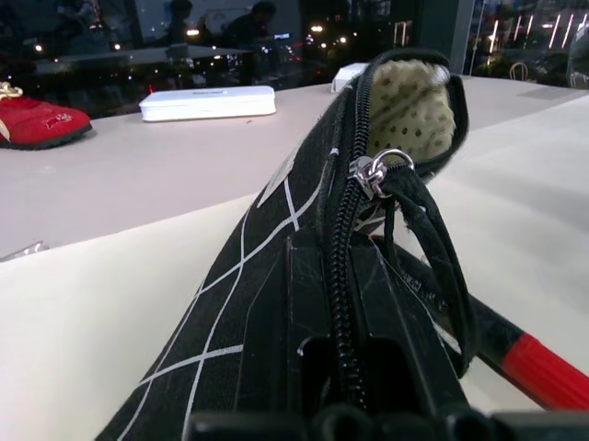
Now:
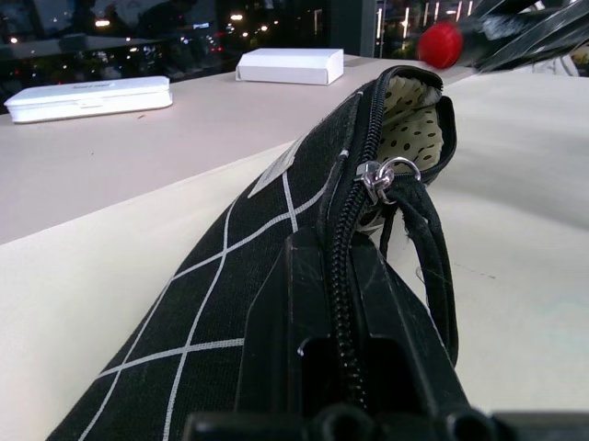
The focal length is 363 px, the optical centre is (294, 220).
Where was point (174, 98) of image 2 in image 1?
[277, 106]
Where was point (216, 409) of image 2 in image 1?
on the gripper
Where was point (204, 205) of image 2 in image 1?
hidden
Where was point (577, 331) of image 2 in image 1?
out of view
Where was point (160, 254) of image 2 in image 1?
hidden
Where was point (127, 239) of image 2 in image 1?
hidden
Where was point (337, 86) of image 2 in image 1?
hidden
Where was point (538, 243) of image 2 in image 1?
out of view
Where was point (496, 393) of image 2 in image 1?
out of view
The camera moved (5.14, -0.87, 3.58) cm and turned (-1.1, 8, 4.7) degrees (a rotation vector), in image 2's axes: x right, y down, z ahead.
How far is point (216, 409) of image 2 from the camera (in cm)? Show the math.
Match in image 1: it moves with the camera, so can't triangulate
Estimated depth ≈ 9.2 cm
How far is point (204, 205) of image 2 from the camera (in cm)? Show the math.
Match in image 1: hidden, so can't triangulate
Estimated depth ≈ 25.3 cm
